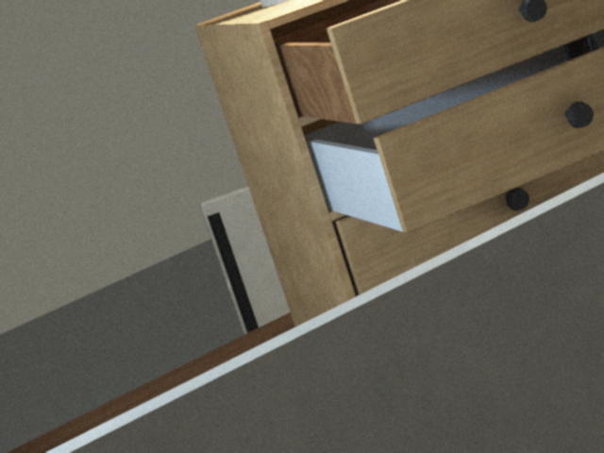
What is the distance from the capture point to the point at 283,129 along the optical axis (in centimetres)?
162.0

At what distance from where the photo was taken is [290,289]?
1844mm

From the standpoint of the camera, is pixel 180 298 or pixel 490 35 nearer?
pixel 490 35

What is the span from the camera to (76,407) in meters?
4.789

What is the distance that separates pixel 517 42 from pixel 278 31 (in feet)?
1.427

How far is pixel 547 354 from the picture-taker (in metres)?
1.057

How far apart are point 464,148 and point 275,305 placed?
1715mm

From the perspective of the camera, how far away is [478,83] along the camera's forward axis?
67.64 inches

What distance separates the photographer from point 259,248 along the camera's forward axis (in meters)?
3.090

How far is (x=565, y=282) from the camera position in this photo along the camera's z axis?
106.2 cm

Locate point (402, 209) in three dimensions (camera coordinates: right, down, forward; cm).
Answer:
(10.0, -1.6, 142.3)

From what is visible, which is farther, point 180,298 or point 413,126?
point 180,298

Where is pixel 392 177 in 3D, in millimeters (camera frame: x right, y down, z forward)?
(89, -48, 1415)

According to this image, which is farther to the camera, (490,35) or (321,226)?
(321,226)

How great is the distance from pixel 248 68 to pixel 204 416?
0.796 metres

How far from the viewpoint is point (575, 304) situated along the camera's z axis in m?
1.067

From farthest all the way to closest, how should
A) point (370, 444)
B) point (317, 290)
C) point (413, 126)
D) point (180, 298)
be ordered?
point (180, 298)
point (317, 290)
point (413, 126)
point (370, 444)

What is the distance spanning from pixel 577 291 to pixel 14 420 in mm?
4023

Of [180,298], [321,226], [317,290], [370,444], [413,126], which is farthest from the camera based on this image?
[180,298]

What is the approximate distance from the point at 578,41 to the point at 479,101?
0.278 m

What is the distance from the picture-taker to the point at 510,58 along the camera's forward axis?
4.865ft

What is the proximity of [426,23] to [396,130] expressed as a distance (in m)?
0.120

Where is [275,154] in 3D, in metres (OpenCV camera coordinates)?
(-0.032, -0.085, 1.684)
